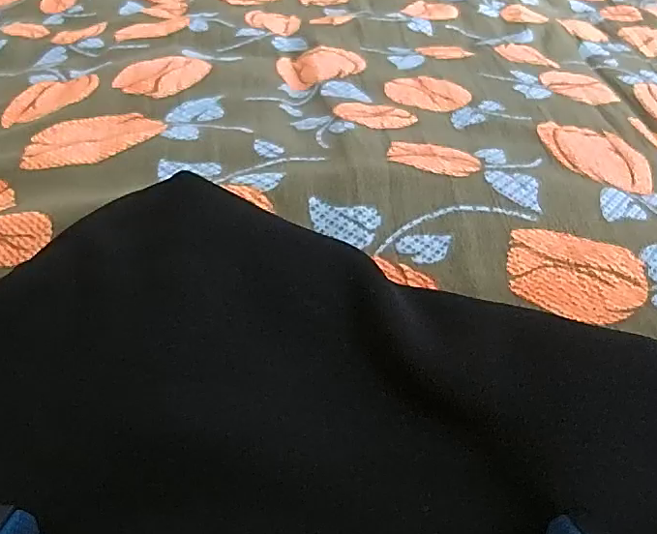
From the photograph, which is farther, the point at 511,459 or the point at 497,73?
the point at 497,73

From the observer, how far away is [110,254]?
0.12m

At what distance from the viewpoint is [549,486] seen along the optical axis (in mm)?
99

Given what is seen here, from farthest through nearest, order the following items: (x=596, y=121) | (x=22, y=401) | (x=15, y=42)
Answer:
(x=15, y=42), (x=596, y=121), (x=22, y=401)

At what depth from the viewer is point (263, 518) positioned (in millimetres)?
92

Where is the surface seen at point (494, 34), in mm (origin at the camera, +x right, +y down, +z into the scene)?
(89, -125, 290)

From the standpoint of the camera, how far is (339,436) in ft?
0.34

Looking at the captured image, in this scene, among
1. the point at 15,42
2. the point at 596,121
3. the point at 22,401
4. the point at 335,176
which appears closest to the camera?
the point at 22,401

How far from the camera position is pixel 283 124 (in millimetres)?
202

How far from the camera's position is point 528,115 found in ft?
0.71

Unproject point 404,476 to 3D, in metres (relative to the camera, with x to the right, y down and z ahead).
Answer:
(0.014, 0.037, 0.099)

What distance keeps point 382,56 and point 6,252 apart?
0.18 metres

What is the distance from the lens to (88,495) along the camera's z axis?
0.301ft

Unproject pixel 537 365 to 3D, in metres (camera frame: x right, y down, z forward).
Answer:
(0.042, 0.019, 0.112)

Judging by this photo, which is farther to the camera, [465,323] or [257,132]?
[257,132]

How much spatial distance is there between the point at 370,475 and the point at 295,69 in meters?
0.19

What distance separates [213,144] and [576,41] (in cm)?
22.4

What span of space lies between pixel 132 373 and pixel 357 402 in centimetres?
4.2

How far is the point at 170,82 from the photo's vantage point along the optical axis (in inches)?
8.95

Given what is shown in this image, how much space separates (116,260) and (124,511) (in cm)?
5.5

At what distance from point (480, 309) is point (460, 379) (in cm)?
1.9

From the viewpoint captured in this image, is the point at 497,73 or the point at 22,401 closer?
the point at 22,401

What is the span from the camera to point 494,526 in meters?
0.10
